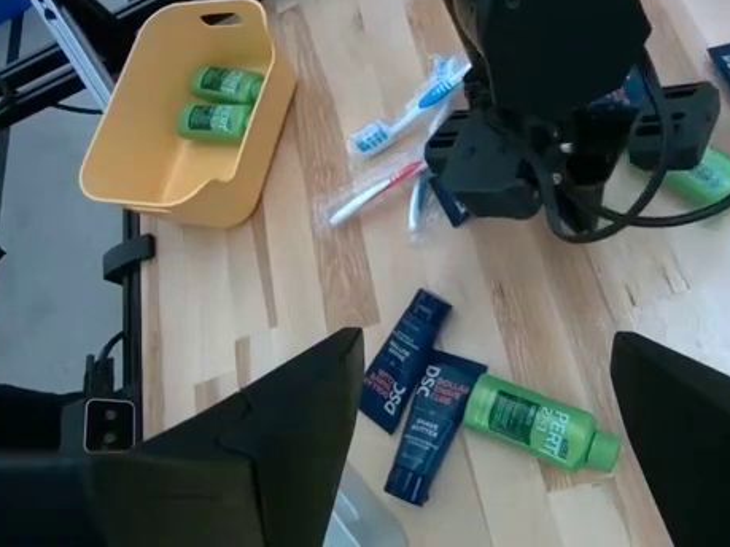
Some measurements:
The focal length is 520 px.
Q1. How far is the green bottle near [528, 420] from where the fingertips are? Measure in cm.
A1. ~23.3 centimetres

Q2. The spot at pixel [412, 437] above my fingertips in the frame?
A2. no

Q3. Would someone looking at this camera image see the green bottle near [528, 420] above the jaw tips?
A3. no

